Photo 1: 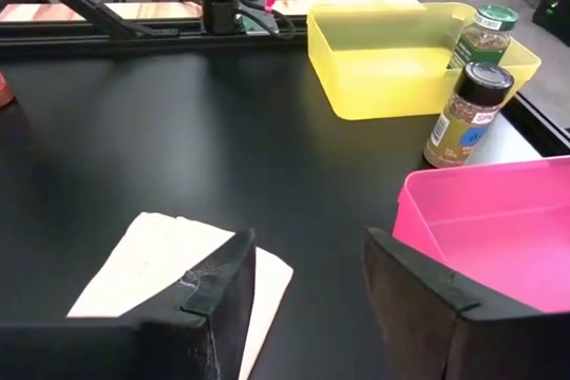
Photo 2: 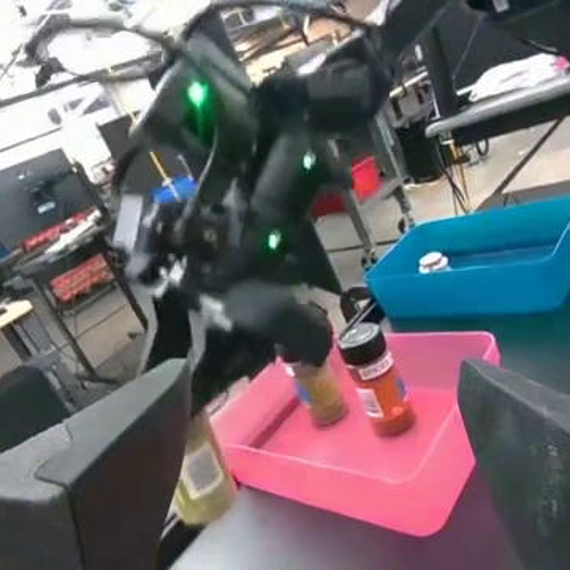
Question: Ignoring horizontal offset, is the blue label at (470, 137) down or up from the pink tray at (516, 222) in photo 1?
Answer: up

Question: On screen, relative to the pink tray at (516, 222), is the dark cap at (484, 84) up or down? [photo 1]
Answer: up

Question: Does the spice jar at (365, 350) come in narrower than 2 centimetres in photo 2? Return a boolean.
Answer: false

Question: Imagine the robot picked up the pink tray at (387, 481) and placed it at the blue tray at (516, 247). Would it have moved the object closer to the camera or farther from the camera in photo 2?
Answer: farther

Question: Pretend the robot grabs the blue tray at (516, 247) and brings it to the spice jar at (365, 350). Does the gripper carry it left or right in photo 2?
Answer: left

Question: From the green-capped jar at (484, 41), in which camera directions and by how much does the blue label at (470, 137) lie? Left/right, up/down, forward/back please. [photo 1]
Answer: left 5.2 centimetres / down 12.1 centimetres / back 6.3 centimetres

